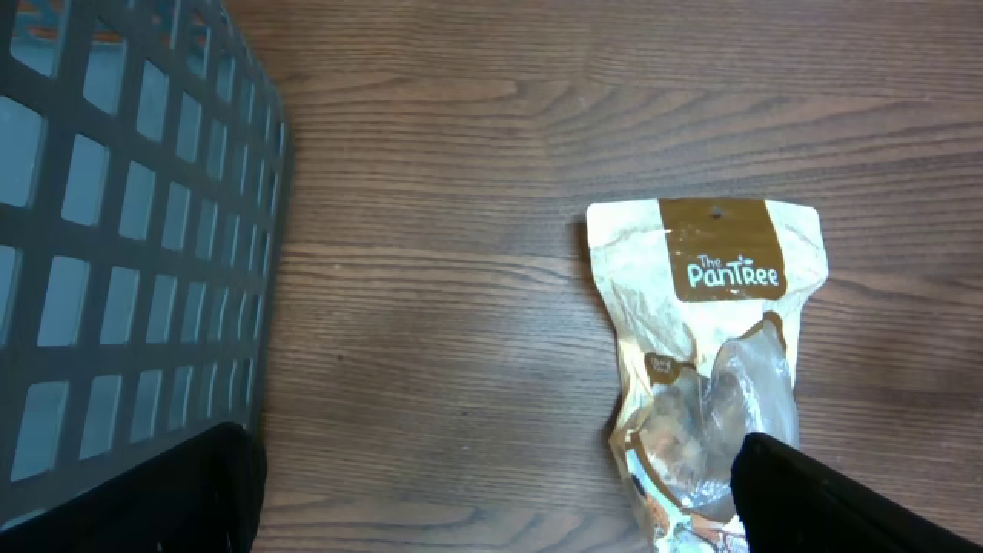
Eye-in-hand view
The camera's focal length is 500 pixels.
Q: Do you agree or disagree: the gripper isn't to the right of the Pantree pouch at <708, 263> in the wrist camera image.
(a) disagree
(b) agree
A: b
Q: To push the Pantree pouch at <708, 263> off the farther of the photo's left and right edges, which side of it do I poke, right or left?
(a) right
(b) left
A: a
